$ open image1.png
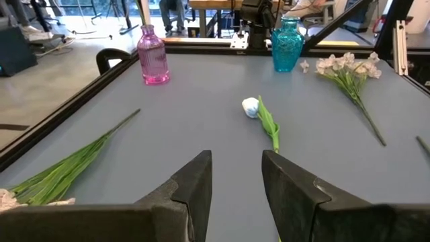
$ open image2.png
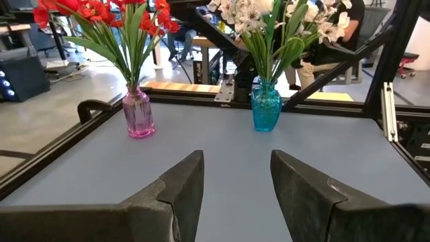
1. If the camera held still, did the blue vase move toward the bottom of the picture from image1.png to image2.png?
yes
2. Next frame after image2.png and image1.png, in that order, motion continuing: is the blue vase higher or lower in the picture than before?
higher
